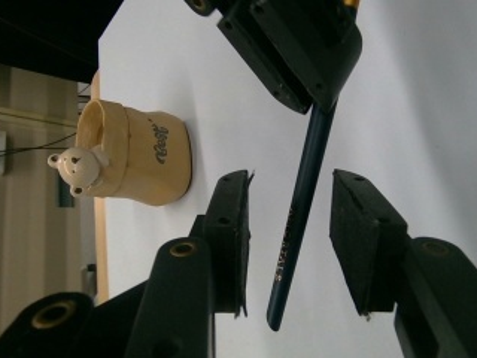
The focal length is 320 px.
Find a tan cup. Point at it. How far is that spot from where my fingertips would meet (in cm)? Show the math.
Where the fingertips would meet: at (286, 200), depth: about 11.4 cm
Tan cup: at (142, 137), depth: about 25.4 cm
Ahead = object depth - fingertip depth = 25.4 - 11.4 = 14.0 cm
Right of the fingertips: about -10.1 cm
Down from the fingertips: about -4.0 cm
Straight-line distance = sqrt(ahead^2 + right^2 + down^2) = sqrt(14.0^2 + (-10.1)^2 + (-4.0)^2) = 17.7 cm
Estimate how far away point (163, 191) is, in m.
0.27
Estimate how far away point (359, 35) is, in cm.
10.2
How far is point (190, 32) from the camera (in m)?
0.30
